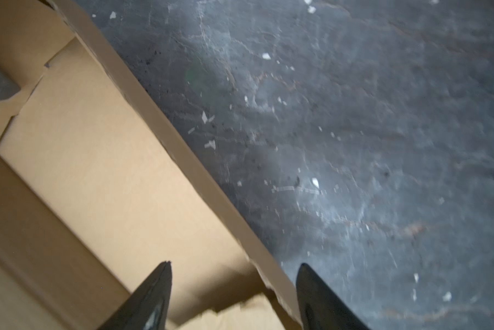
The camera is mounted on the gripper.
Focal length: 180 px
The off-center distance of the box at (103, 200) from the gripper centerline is 130 millimeters to the left.
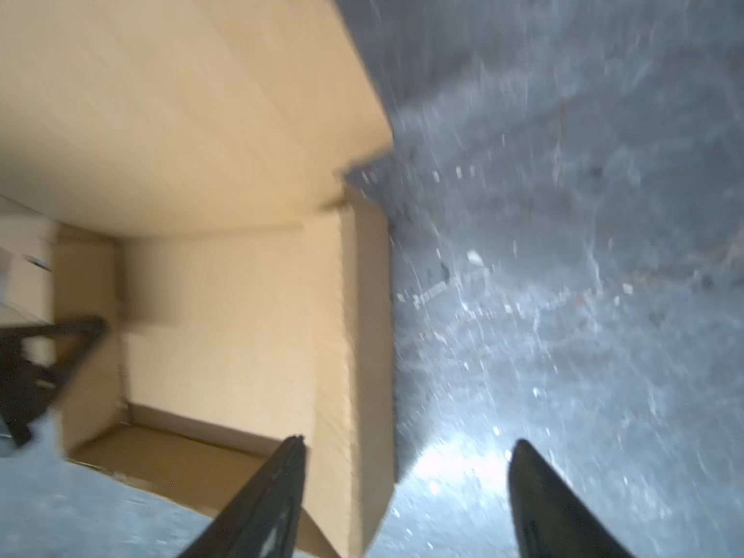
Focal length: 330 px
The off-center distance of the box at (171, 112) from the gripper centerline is 83 millimeters to the left.
